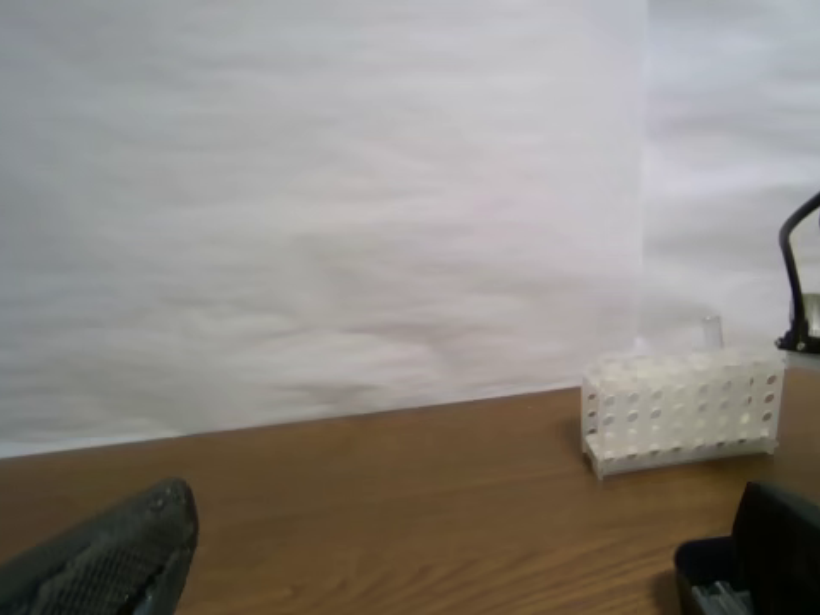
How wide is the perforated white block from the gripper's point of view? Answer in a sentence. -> The true width of the perforated white block is 9.9 cm.
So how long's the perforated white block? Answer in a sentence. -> Measured end to end, the perforated white block is approximately 18.4 cm.
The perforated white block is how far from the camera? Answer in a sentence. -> The scene depth at the perforated white block is 50.8 cm.
